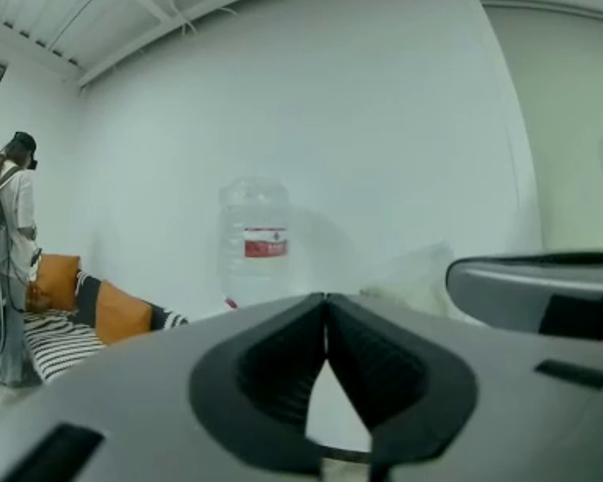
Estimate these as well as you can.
Estimate the distance from the camera to pixel [354, 137]. No need to be exact.

96 cm.

Does pixel [509, 286] lie farther from the camera than pixel [226, 171]?

Nope.

Which is more close to camera, pixel [266, 118] or pixel [255, 190]?

Pixel [255, 190].

Can you tell how far pixel [217, 93] is from the camera? No need to be exact.

126 cm.

